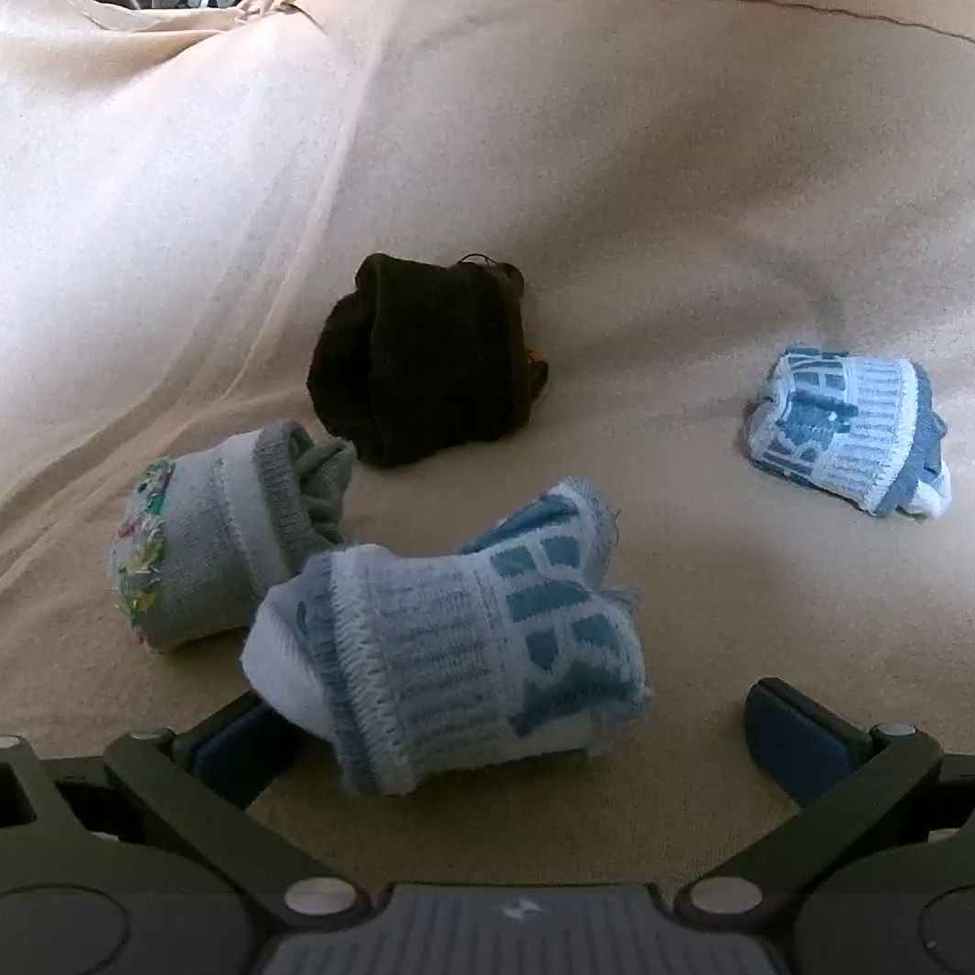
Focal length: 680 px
Would the blue-and-white sock seen at (451, 642) need a longer hook than the black sock seen at (423, 369) to pull it in to the camera? Answer: No.
Suppose the gripper picks items starting from the bottom of the frame and working up. Which of the blue-and-white sock seen at (451, 642) or the black sock seen at (423, 369) does it pick second? Answer: The black sock.
If the cream cloth seen at (724, 195) were pushed directly toward the centre of the photo, which way would it move in the image, right or left? Answer: Left.
